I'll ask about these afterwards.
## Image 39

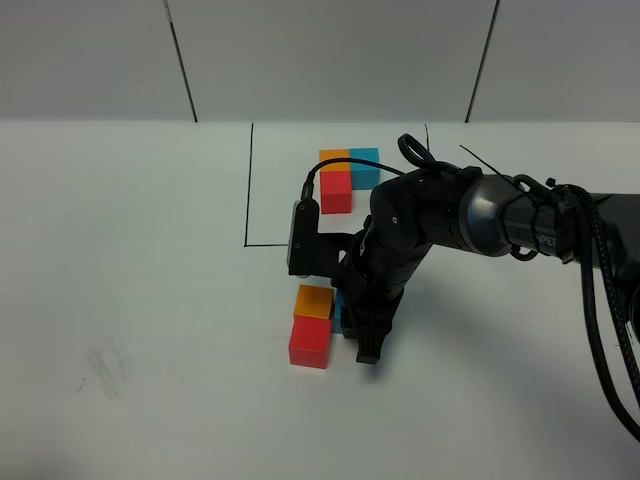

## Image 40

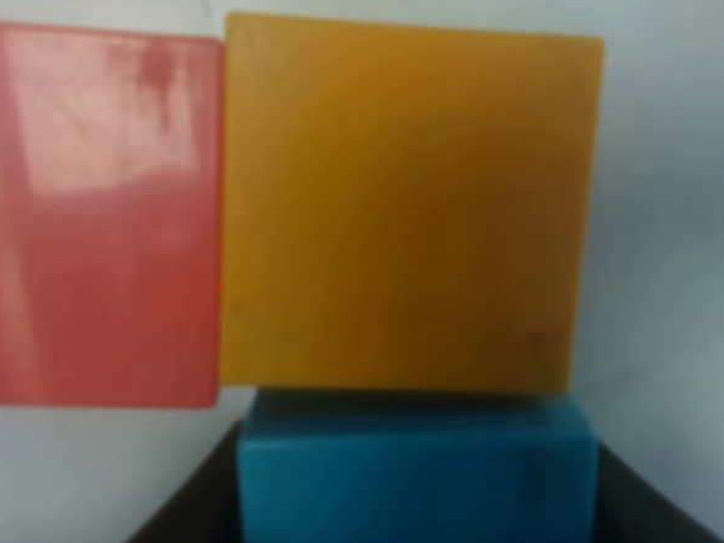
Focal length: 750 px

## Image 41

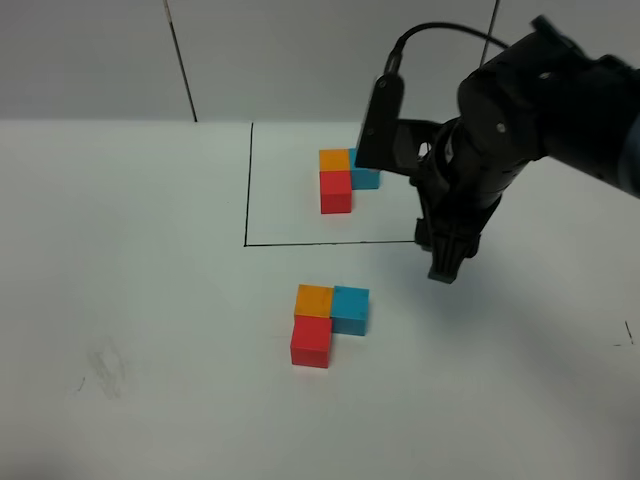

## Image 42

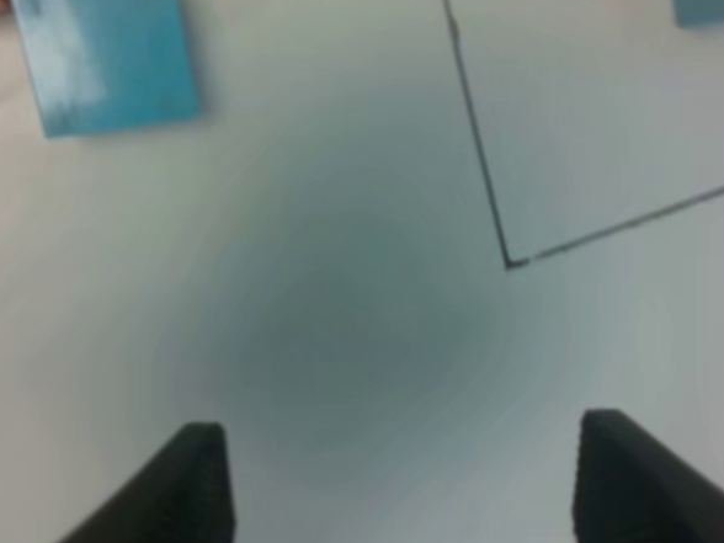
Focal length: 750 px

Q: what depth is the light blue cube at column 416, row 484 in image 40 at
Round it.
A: Approx. 4 inches
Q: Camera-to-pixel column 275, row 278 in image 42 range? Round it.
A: Approx. 11 inches
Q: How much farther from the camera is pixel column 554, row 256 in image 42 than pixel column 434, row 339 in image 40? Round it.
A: 8 inches
